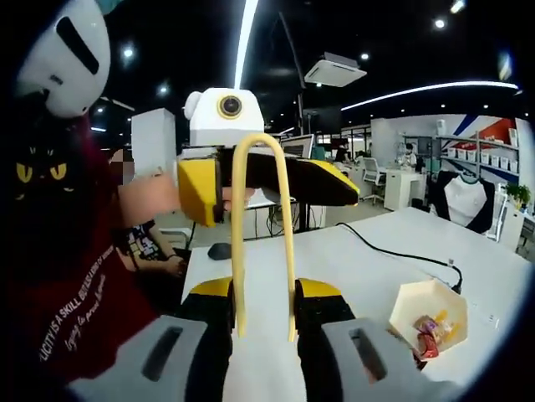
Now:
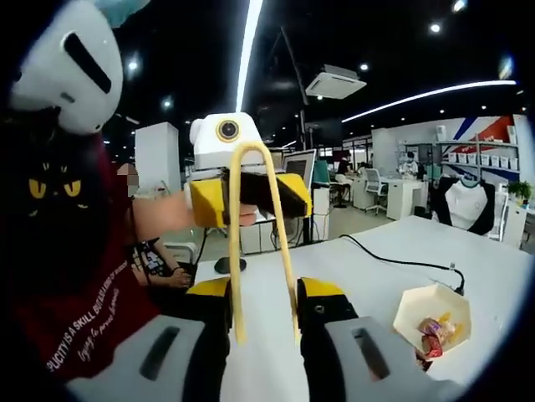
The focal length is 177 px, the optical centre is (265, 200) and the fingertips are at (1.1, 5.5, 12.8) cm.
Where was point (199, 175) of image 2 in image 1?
[191, 153]
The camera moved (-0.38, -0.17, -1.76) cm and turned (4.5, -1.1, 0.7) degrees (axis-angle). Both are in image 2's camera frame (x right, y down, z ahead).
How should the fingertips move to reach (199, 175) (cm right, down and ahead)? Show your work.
Match in image 1: (191, 153)
Lens distortion: small
Corrected for the turn = (191, 153) rotated by (-4.5, 1.1, -0.7) degrees = (196, 169)
Disparity in y = 169 − 175 = -6 px, too small to triangulate
Depth by eye ≈ 17.8 cm
Right of the camera ≈ -7.0 cm
Down from the camera ≈ -2.6 cm
From the fingertips = (right, down, depth) − fingertips = (-7.0, -2.6, 17.8) − (1.1, 5.5, 12.8) = (-8.1, -8.1, 5.0) cm
Would the fingertips close on that exact spot? no
